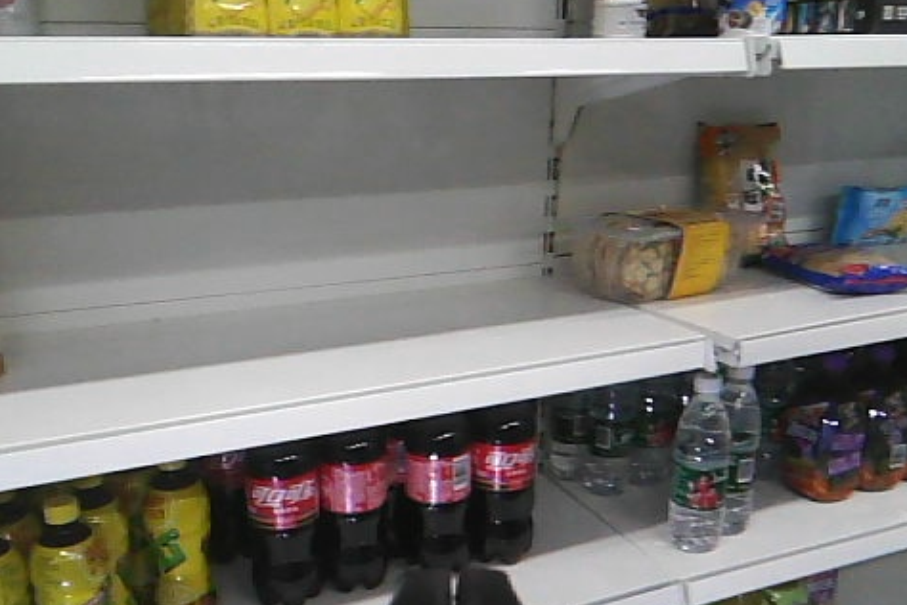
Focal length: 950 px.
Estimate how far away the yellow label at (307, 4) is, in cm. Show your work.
True size ≈ 5.7 cm
Opposite edges: (268, 4), (335, 4)
Apparent size = 335 - 268 = 67 px
Depth = focal length · true size / apparent size = 950 · 5.7 / 67 = 80.8 cm
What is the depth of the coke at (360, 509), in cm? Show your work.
True size ≈ 6.8 cm
Opposite edges: (323, 509), (384, 510)
Apparent size = √((384 - 323)² + (510 - 509)²) = 61 px
Depth = focal length · true size / apparent size = 950 · 6.8 / 61 = 105.9 cm
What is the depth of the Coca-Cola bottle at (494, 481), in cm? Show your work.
True size ≈ 7.0 cm
Opposite edges: (473, 481), (532, 481)
Apparent size = 532 - 473 = 59 px
Depth = focal length · true size / apparent size = 950 · 7.0 / 59 = 112.7 cm
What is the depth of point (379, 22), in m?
0.83
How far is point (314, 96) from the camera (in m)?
1.08
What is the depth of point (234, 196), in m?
1.08
